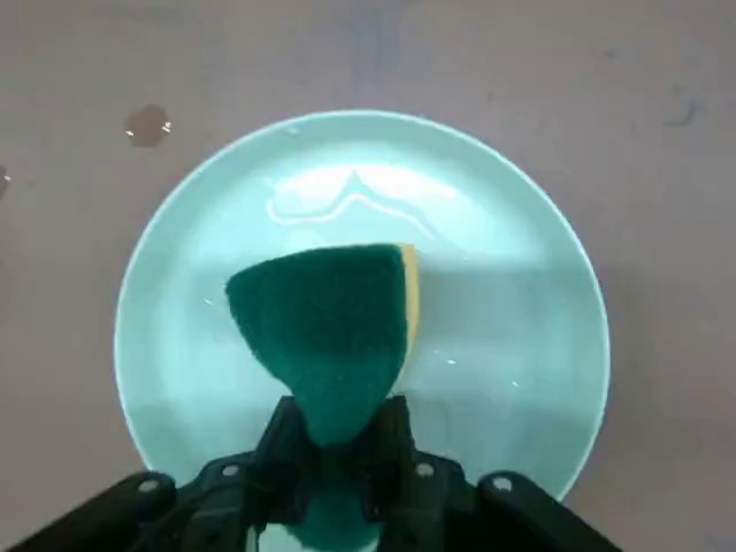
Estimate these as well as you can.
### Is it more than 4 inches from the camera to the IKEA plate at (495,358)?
yes

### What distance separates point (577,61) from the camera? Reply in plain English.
Point (577,61) sits 6.5 inches from the camera.

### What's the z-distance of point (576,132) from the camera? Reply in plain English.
Point (576,132) has a depth from the camera of 6.6 inches.

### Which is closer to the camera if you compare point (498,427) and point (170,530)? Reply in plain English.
Depth-wise, of point (498,427) and point (170,530), the nearer is point (170,530).

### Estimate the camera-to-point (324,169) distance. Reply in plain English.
Measured from the camera, point (324,169) is 6.7 inches away.

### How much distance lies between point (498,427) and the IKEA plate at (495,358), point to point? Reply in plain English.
The estimated distance from the IKEA plate at (495,358) to point (498,427) is 1.1 inches.

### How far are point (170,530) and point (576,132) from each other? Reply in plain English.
The Euclidean distance from point (170,530) to point (576,132) measures 7.0 inches.

